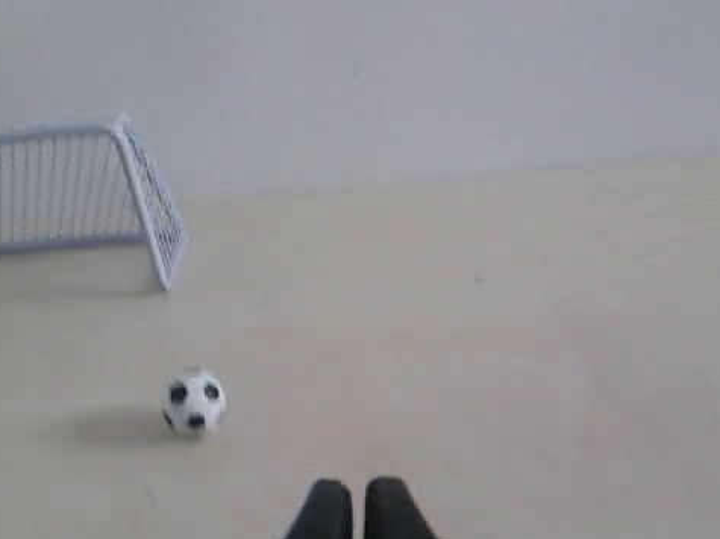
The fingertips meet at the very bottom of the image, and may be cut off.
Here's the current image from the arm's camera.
What distance is the soccer ball near column 194, row 400 from the robot's fingertips? (Unit: cm) Answer in JSON.
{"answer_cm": 30.9}
